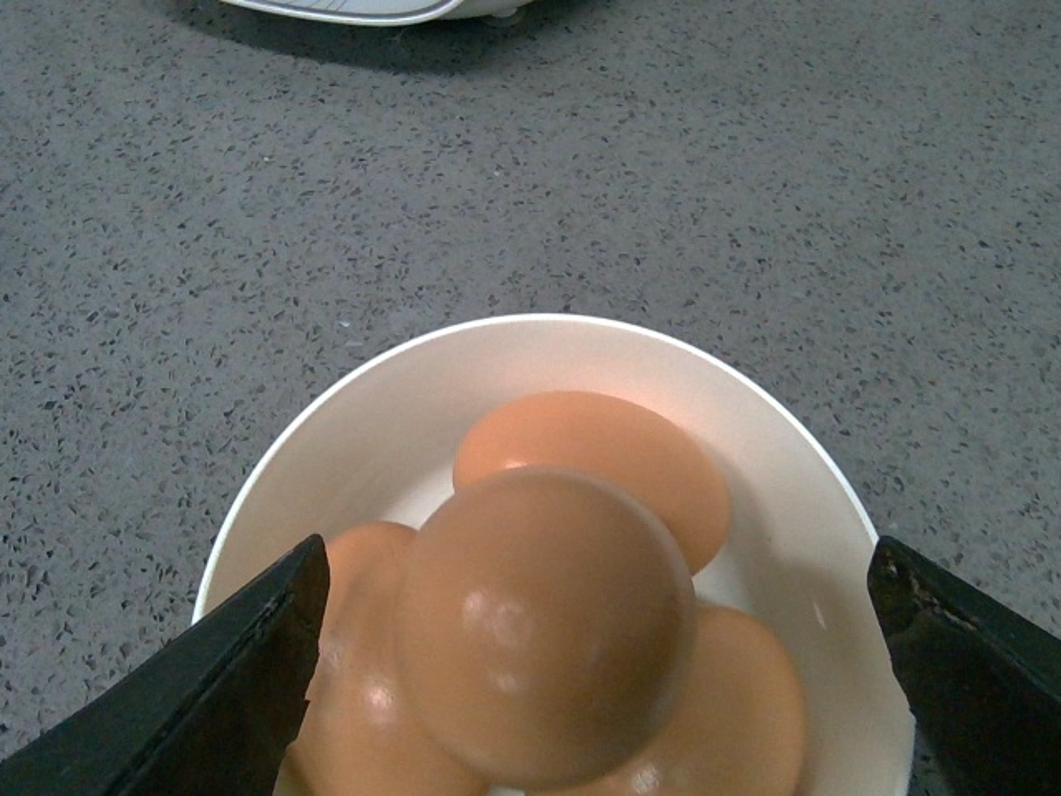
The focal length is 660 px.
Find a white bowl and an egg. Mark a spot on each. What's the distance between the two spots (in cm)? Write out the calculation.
White bowl: at (367, 455), depth ≈ 13.1 cm
Egg: at (609, 438), depth ≈ 12.6 cm
Difference in the image plane ≈ 4.8 cm
Depth difference = 13.1 − 12.6 = 0.5 cm
Total distance = √(difference in the image plane² + depth difference²) = √(4.8² + 0.5²) = 4.8 cm
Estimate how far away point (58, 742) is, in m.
0.061
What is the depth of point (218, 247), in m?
0.198
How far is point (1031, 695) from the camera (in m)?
0.071
